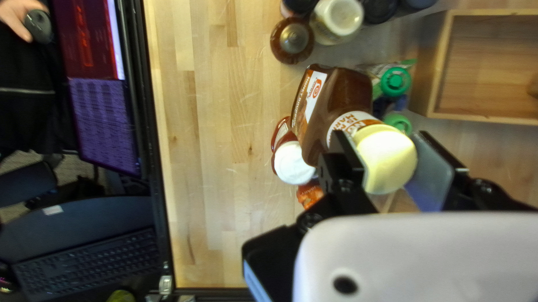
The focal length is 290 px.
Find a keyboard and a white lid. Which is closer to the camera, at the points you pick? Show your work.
Keyboard: pixel (88, 266), depth ≈ 82.8 cm
White lid: pixel (296, 172), depth ≈ 37.1 cm
Comparison: 37.1 < 82.8
Closer: white lid
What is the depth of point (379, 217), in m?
0.093
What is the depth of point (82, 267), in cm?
82.9
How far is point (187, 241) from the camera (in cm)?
58.1
